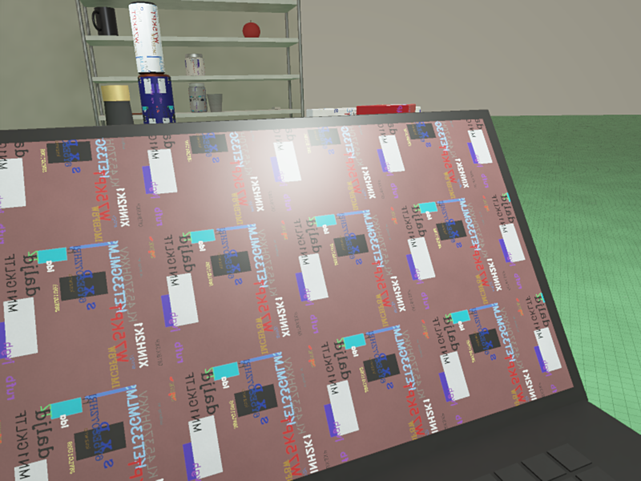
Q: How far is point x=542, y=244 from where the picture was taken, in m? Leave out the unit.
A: 0.667
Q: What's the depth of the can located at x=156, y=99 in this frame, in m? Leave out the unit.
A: 0.942
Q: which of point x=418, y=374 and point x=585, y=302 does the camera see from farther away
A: point x=585, y=302
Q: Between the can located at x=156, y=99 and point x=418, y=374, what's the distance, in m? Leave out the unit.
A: 0.857
